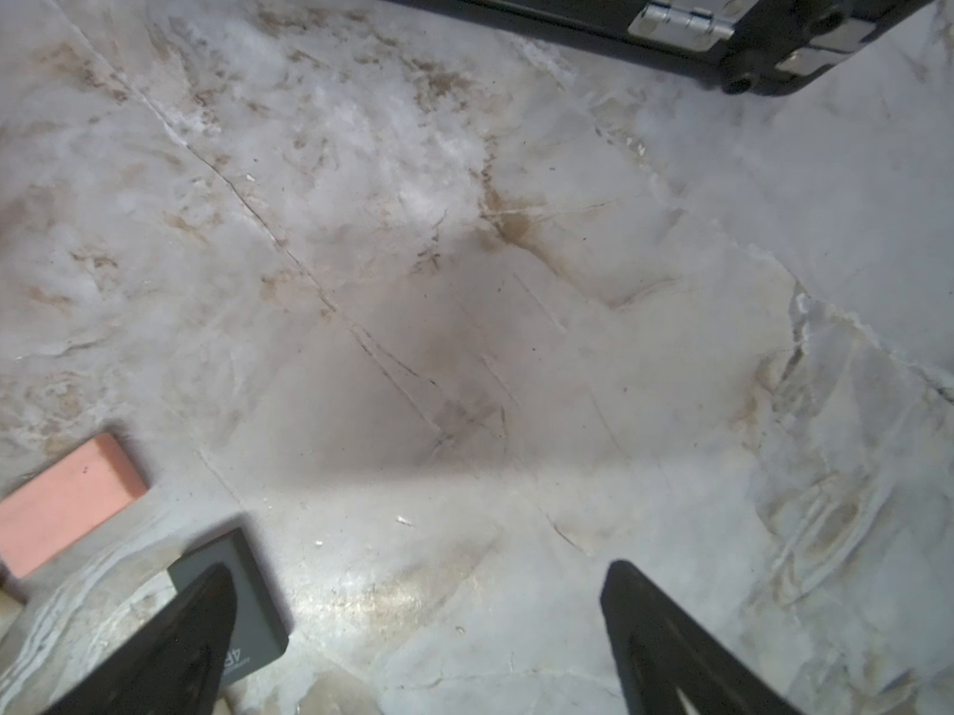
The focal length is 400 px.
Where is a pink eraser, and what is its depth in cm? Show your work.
Position in the image: (61, 501)
Endpoints: (41, 473), (85, 535)
Size in the image = √((85 − 41)² + (535 − 473)²) = 76 px
Real size ≈ 2.5 cm
Distance from the camera = focal length × real size / size in the image = 400 × 2.5 / 76 = 13.2 cm
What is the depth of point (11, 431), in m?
0.145
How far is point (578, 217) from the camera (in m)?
0.166
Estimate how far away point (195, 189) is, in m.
0.152
